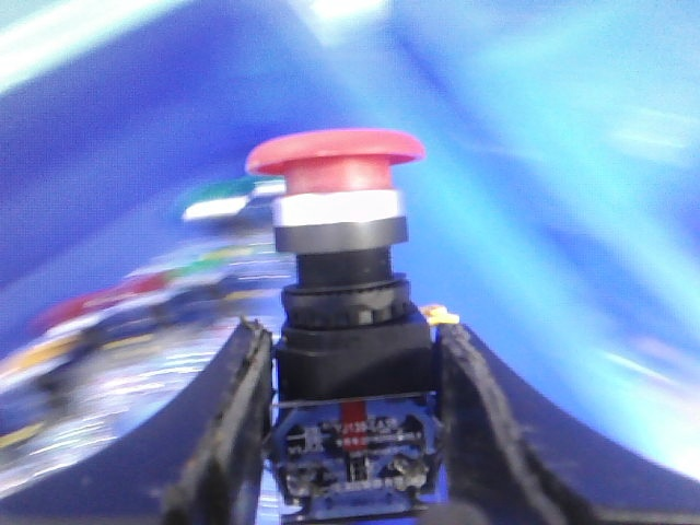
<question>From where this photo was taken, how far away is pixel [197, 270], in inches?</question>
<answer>Roughly 14.2 inches from the viewpoint.</answer>
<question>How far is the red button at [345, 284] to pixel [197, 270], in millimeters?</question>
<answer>Roughly 275 millimeters in a straight line.</answer>
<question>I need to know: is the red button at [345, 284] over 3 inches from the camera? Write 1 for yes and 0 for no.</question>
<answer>1</answer>
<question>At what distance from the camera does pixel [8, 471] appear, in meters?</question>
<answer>I'd estimate 0.314 meters.</answer>
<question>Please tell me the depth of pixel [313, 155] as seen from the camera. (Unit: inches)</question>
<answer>I'd say 3.9 inches.</answer>
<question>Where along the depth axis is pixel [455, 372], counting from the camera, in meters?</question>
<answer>Roughly 0.094 meters from the viewpoint.</answer>
